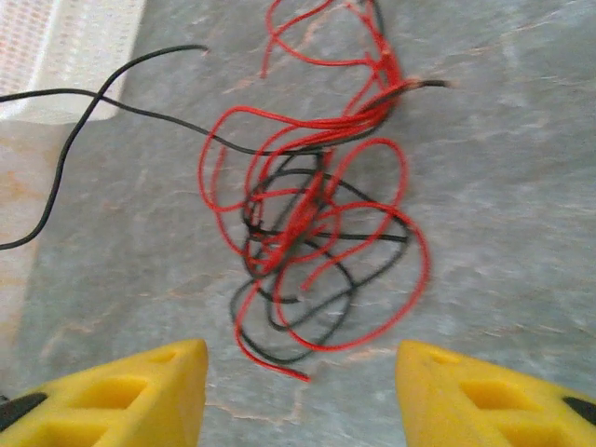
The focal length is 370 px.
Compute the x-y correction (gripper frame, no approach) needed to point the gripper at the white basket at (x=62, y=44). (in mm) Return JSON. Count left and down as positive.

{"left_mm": 254, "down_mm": -73}

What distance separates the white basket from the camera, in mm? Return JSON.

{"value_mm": 382}

